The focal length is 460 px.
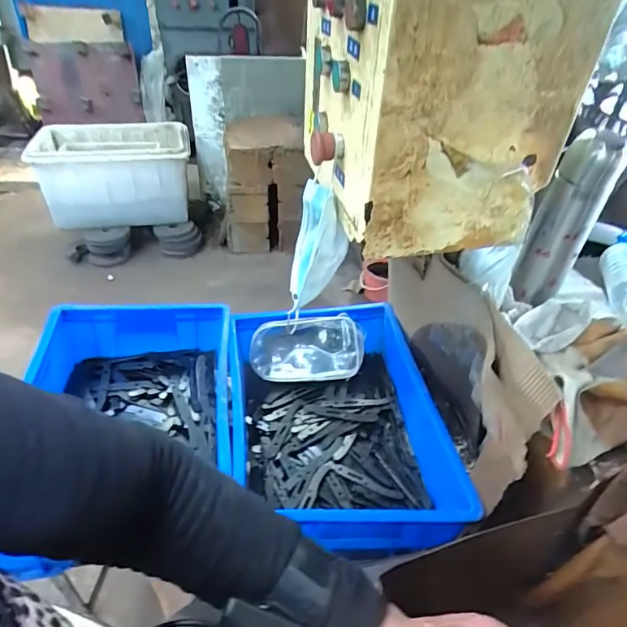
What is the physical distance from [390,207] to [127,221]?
6.312 ft

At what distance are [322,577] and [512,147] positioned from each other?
0.411 m

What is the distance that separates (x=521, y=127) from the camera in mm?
430

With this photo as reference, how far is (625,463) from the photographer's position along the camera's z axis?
45.5cm

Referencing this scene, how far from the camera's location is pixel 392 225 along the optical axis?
1.521 feet

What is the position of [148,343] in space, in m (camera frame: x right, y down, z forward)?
(-0.310, 0.057, 0.855)

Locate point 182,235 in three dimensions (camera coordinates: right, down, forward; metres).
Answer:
(-0.619, -0.366, 2.149)

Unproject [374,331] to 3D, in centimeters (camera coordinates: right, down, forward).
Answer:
(11.8, 3.5, 87.3)

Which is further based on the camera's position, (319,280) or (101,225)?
(101,225)

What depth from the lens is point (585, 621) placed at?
0.444 meters

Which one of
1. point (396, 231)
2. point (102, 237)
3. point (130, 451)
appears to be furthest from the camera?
point (102, 237)

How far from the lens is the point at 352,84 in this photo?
44.5cm

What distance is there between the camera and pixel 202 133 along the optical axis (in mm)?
2376

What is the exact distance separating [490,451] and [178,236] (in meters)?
1.895

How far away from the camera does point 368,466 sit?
71.1 centimetres

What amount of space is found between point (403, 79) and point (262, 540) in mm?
367

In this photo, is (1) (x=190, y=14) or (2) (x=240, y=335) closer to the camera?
(2) (x=240, y=335)

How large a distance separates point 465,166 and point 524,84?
8.2 centimetres

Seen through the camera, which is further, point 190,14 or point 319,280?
point 190,14

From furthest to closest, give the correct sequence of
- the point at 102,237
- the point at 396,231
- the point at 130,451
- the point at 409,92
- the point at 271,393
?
the point at 102,237 > the point at 271,393 > the point at 396,231 > the point at 409,92 > the point at 130,451

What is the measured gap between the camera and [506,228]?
501 millimetres

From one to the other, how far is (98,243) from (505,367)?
2067 millimetres

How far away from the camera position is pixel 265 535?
1.016 ft
